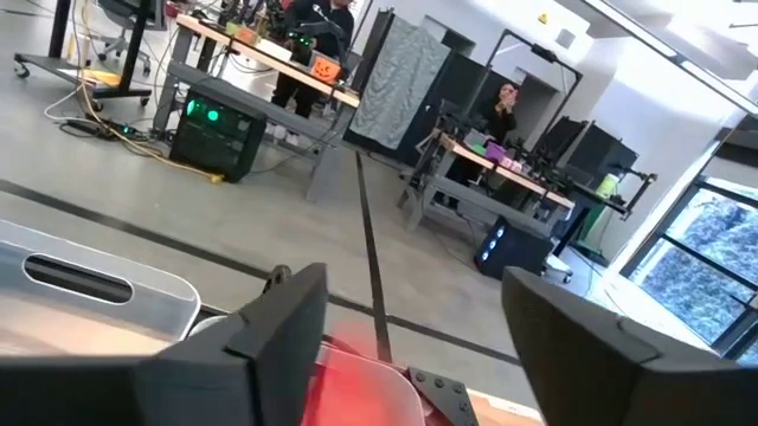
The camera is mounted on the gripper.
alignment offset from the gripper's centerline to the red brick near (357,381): Left by 25 mm, down by 134 mm.
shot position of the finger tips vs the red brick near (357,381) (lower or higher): Higher.
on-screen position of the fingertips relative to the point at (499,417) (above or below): Above.
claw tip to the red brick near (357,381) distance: 170 mm.
